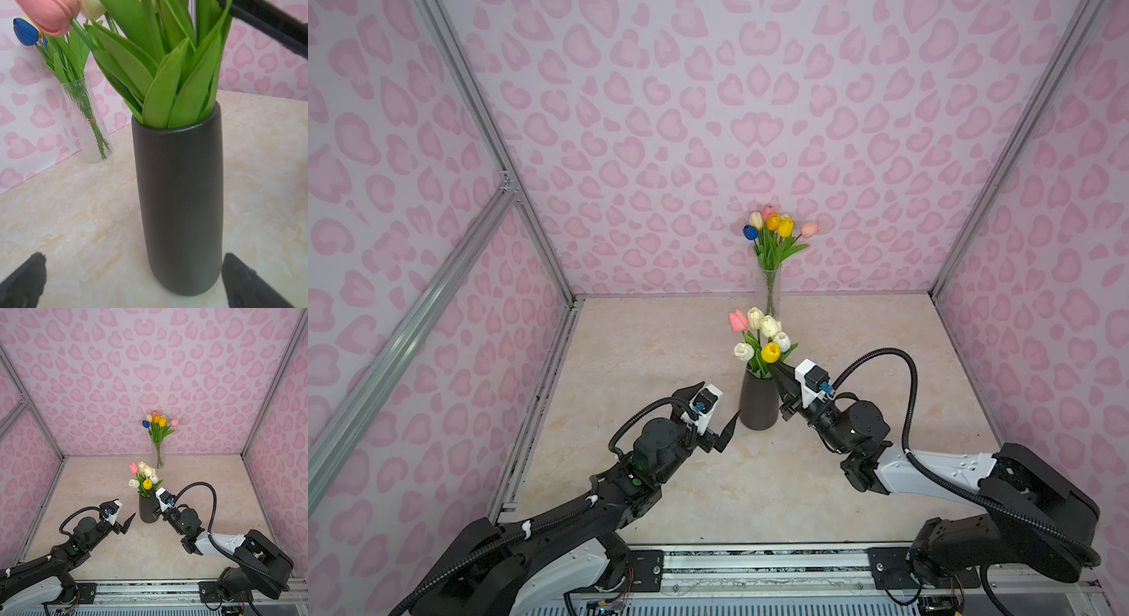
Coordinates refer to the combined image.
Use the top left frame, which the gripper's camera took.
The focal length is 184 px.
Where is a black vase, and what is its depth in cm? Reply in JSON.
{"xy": [179, 193], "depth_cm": 14.4}
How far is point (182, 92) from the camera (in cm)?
10.6
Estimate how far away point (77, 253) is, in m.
0.306
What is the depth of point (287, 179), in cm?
33.0
